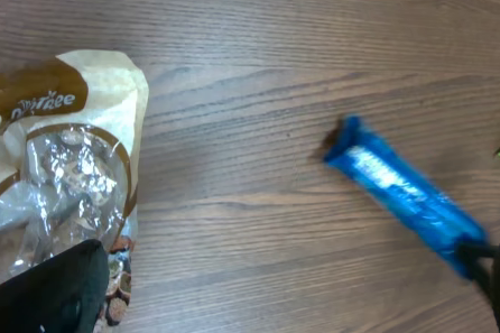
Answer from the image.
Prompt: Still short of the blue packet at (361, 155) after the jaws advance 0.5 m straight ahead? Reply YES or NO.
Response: NO

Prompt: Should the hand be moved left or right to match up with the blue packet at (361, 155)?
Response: right

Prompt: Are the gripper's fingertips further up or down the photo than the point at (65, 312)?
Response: up

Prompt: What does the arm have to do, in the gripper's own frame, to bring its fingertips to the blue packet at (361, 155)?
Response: right: 0.065 m; down: 0.101 m; forward: 0.233 m

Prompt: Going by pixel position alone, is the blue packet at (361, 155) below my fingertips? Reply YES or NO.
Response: NO

